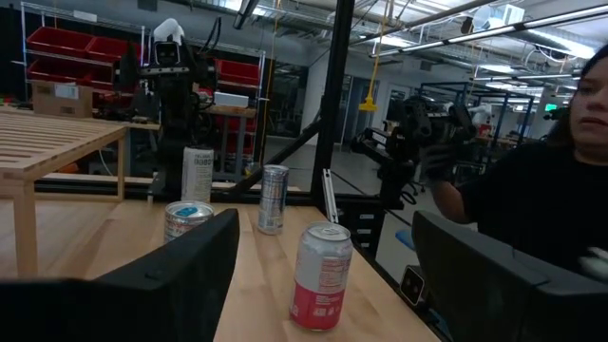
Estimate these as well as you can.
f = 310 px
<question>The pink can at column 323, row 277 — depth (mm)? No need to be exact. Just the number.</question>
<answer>353</answer>
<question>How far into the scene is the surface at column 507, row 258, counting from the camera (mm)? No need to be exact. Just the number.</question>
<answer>70</answer>
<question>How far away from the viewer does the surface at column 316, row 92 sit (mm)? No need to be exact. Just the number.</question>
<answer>5044</answer>
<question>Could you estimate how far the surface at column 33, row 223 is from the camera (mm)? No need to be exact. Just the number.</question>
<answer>325</answer>
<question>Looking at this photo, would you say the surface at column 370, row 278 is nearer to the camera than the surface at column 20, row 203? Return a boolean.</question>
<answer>False</answer>
